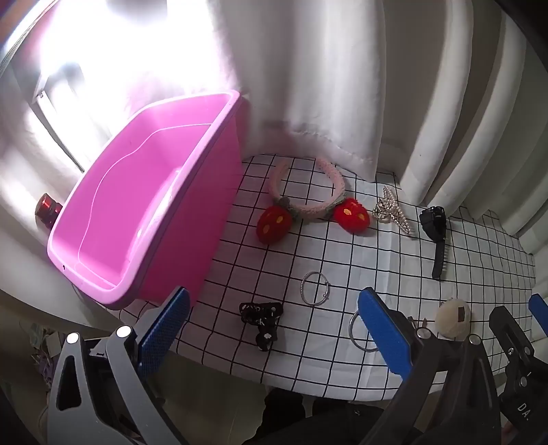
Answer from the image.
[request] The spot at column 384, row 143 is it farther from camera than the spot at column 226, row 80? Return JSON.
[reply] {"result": true}
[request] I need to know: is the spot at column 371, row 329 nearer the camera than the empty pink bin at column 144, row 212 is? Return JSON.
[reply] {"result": true}
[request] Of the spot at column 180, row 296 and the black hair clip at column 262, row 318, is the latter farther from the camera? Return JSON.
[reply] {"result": true}
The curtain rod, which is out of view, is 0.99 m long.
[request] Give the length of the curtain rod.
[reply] The curtain rod is 0.99 m long.
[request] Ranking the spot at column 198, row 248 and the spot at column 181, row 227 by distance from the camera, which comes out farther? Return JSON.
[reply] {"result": "spot at column 198, row 248"}
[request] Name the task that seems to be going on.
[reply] Sorting or tidying small accessories
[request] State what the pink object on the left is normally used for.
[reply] Holding or storing things
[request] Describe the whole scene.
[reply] A white surface with a dark grid pattern holds several small accessories, including a beige band with red round ends, a thin ring and some black items. A pink bin with nothing in it stands tilted on the left, and pale curtains hang behind. Black gripper parts reach in from the bottom and right edges.
